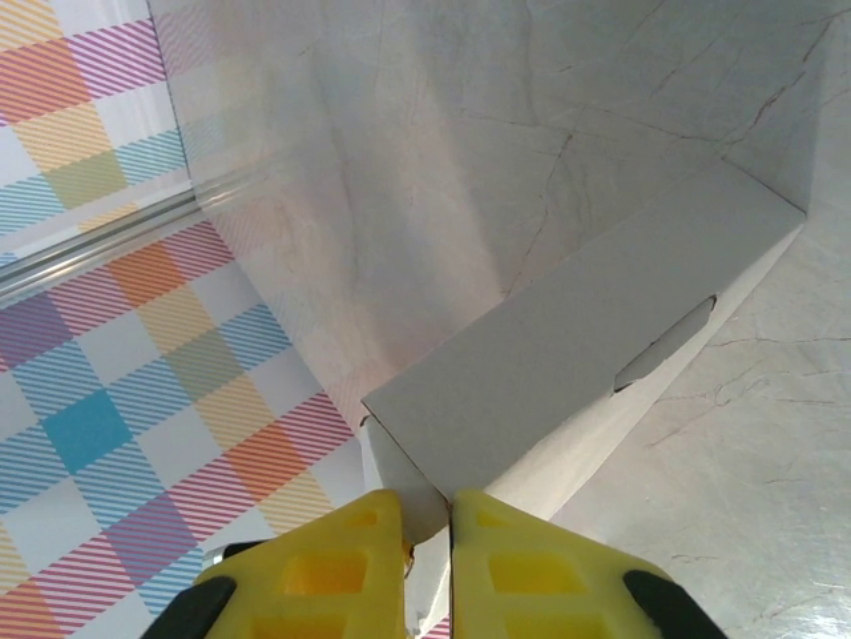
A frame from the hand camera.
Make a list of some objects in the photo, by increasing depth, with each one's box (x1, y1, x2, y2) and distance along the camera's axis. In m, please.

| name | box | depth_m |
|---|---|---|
| white cardboard box | [363, 162, 804, 632] | 0.100 |
| colorful checkered tablecloth | [0, 0, 189, 264] | 0.637 |
| colorful checkered tablecloth | [0, 221, 363, 638] | 0.750 |

